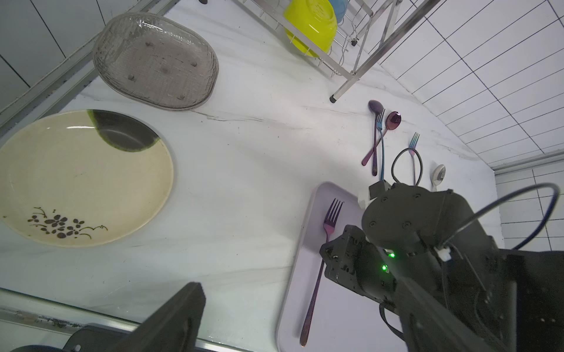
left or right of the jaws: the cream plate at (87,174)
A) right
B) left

B) left

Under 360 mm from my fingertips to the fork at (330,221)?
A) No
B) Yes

B) Yes

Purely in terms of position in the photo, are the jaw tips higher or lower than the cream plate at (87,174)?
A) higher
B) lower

B) lower

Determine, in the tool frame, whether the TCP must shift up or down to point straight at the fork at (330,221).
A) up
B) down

B) down

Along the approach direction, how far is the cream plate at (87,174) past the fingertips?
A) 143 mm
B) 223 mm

A) 143 mm

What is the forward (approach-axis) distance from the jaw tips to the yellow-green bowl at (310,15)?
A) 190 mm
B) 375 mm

B) 375 mm

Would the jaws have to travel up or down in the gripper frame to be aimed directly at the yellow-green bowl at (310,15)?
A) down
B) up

B) up

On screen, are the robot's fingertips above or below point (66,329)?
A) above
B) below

A) above

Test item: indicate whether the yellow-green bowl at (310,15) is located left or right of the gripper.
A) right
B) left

A) right

